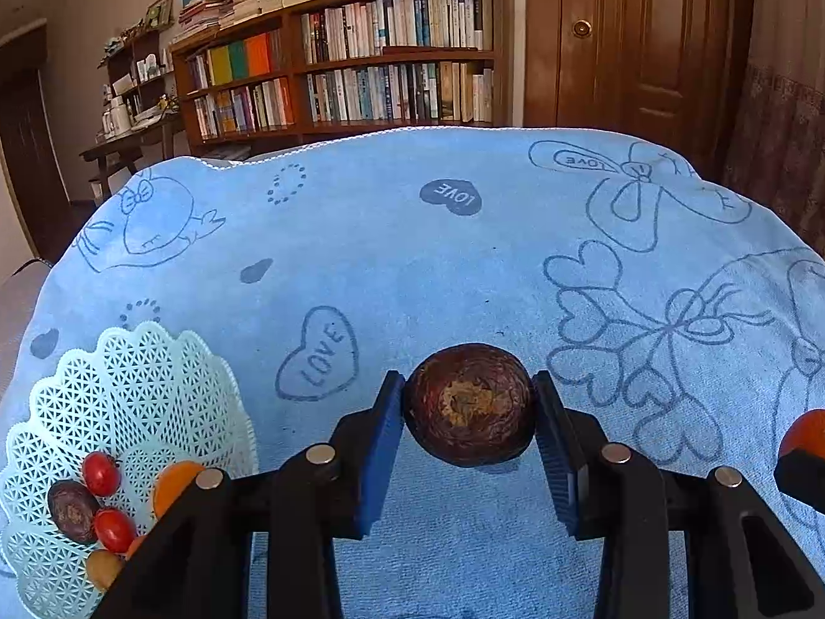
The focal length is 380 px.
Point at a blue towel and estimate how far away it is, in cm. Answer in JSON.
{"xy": [470, 265], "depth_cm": 31.0}
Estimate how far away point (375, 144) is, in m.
0.470
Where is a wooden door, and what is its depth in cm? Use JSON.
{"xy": [631, 16], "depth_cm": 100.9}
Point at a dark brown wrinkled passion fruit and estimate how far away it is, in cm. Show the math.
Pixel: (470, 405)
Edge pixels: (463, 344), (476, 466)
Apparent size = sqrt((476 - 463)^2 + (466 - 344)^2) = 123 px
Real size: about 3.8 cm
Distance = focal length * real size / apparent size = 380 * 3.8 / 123 = 11.7 cm
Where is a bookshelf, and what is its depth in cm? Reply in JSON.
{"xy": [358, 60], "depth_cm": 117.7}
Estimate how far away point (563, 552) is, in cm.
14.6
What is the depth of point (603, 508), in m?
0.067
